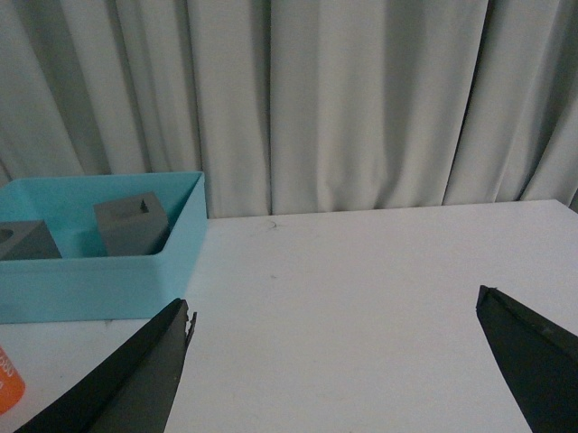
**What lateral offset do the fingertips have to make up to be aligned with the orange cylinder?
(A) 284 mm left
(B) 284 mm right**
A

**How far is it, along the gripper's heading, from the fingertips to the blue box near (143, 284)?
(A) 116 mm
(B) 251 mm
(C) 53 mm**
B

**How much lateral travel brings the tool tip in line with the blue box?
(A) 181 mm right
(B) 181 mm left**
B

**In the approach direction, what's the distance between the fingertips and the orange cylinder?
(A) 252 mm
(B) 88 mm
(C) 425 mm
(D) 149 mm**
D

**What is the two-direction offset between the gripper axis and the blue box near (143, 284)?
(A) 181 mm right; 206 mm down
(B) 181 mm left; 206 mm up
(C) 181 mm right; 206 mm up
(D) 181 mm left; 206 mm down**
D

